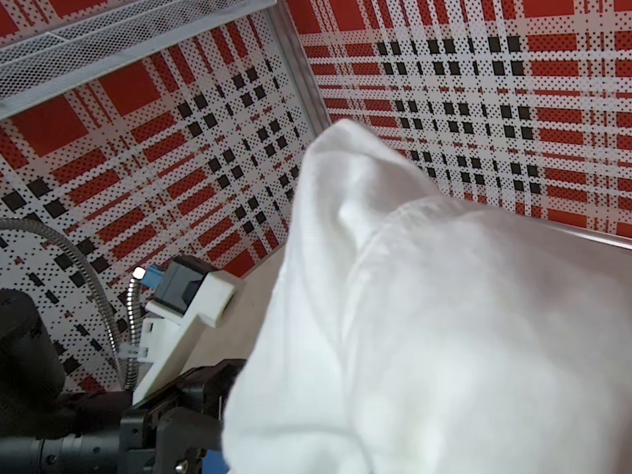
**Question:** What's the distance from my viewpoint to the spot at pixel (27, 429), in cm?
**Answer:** 33.6 cm or so.

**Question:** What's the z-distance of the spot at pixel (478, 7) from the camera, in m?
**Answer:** Approximately 0.570 m.

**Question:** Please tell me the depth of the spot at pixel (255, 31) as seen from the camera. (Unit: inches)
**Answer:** It's 34.5 in away.

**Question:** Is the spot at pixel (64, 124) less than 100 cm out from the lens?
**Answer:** yes

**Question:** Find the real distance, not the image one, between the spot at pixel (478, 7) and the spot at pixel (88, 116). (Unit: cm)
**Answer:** Best guess: 58.8 cm.

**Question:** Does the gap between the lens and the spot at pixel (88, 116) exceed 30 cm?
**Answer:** yes

